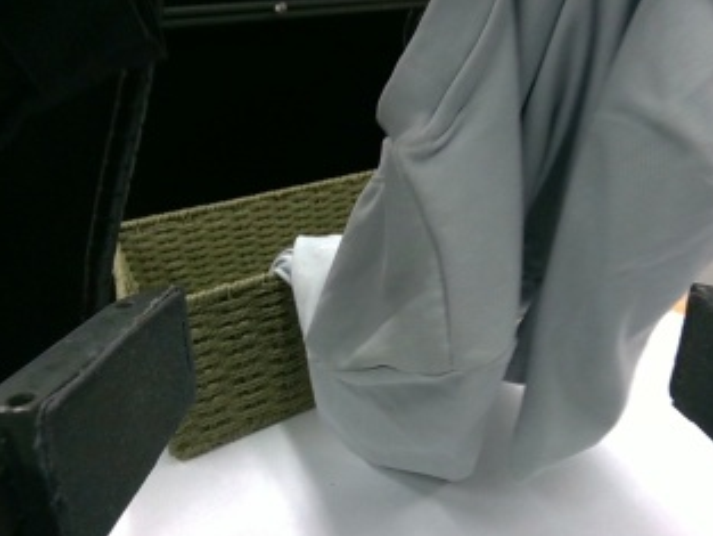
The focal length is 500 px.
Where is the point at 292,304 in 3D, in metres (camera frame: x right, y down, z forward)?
(-0.046, 0.027, 0.364)

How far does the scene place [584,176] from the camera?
18.0cm

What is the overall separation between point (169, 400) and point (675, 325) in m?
0.46

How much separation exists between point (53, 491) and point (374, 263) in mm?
194

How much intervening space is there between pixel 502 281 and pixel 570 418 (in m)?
0.08

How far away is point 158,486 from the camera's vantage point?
34.4 centimetres

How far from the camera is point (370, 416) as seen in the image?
0.29 meters

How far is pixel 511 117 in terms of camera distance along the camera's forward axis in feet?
0.60

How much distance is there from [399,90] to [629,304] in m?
0.12

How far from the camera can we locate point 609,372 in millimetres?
204

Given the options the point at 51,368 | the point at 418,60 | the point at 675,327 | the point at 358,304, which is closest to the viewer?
the point at 51,368

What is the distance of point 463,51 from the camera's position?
6.96 inches

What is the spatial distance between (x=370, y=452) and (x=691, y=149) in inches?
9.54

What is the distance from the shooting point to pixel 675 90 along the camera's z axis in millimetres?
150

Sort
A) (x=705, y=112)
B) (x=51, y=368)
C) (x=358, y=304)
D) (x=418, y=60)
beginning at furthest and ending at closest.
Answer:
(x=358, y=304), (x=418, y=60), (x=705, y=112), (x=51, y=368)

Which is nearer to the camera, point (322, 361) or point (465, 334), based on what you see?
point (465, 334)

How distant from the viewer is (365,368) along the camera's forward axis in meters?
0.26

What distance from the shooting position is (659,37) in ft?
0.49

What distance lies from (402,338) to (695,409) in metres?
0.16

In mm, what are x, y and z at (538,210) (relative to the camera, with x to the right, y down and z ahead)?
(80, -25, 212)

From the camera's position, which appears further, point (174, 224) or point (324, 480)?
point (174, 224)

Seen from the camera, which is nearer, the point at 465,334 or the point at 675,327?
the point at 465,334

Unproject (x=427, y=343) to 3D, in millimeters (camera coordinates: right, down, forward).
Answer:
(33, 35, 227)
